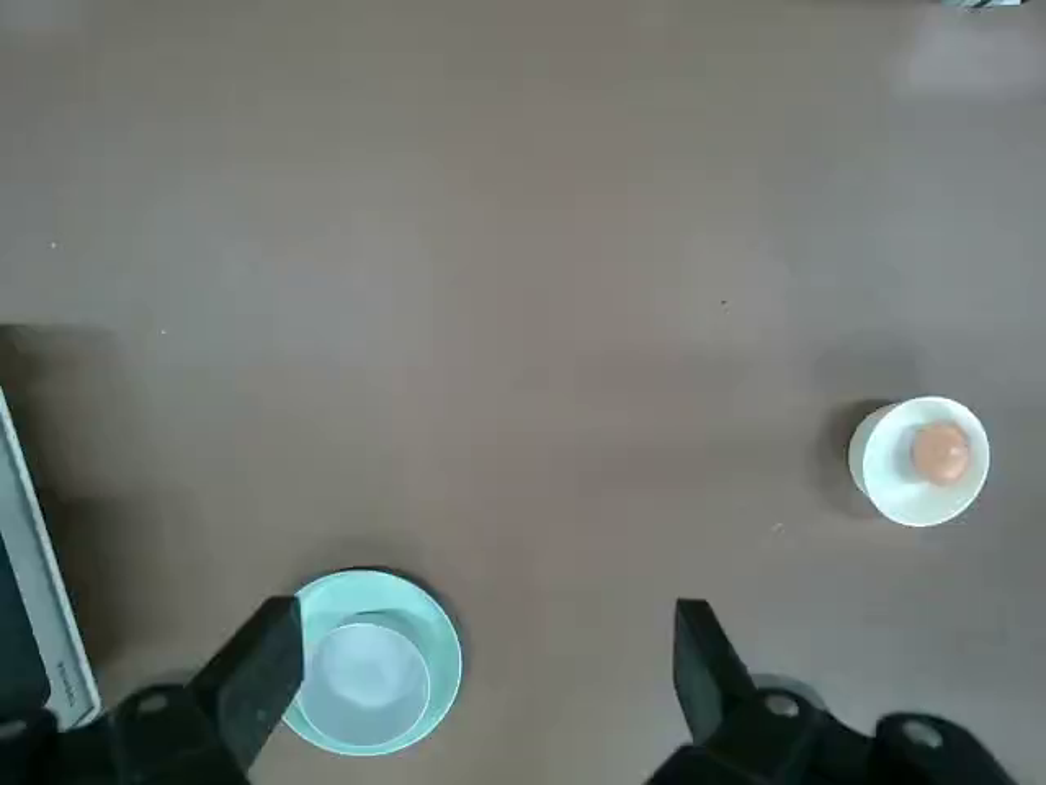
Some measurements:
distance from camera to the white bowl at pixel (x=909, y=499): 595 mm
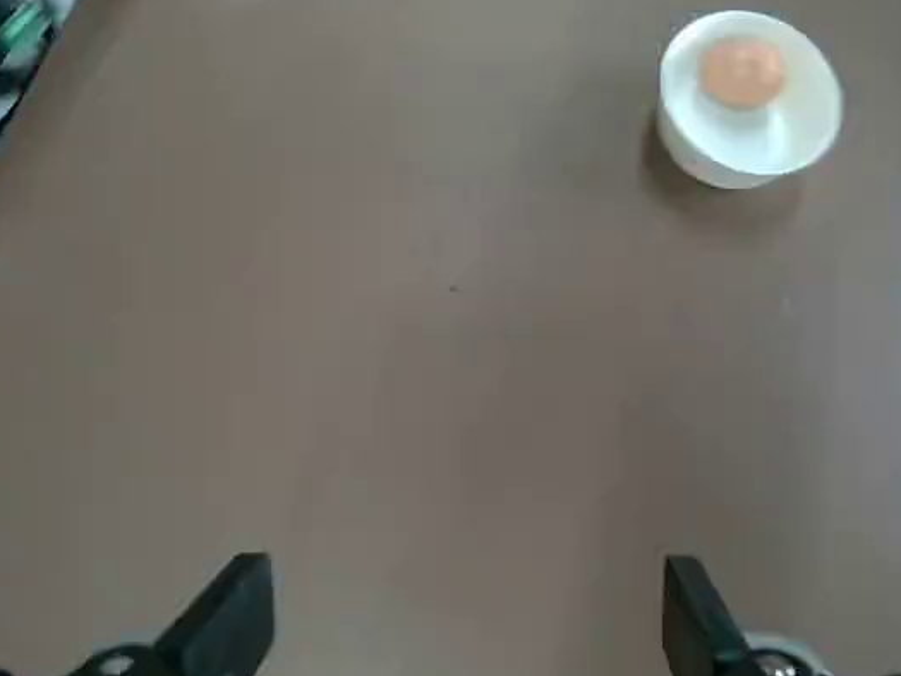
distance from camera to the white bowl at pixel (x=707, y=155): 414 mm
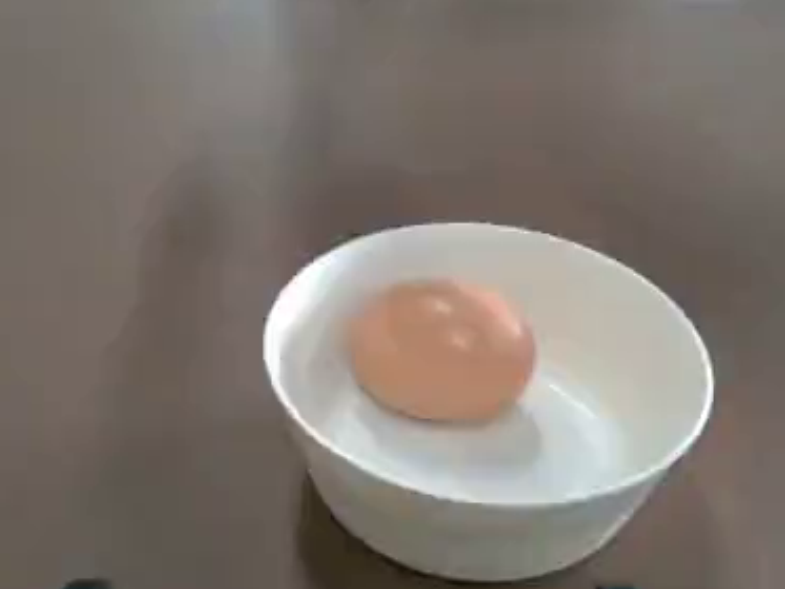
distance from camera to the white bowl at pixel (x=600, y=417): 256 mm
